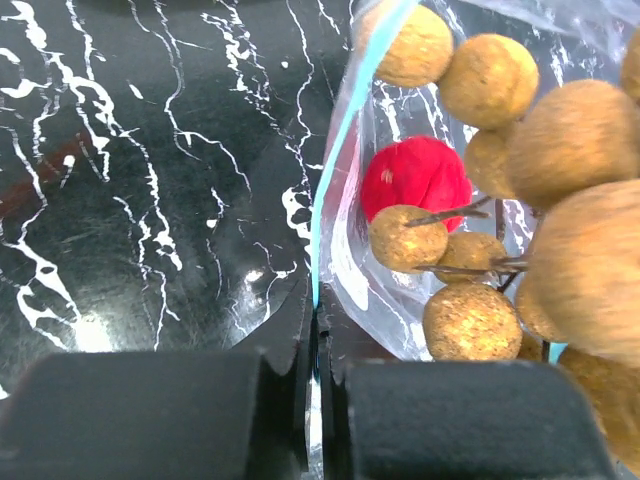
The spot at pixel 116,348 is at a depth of 23.2 cm.
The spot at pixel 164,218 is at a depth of 24.6 cm.
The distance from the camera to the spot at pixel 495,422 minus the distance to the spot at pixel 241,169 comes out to -23.2 cm.
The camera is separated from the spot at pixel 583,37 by 37.8 cm.
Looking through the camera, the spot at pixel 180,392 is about 3.8 cm away.
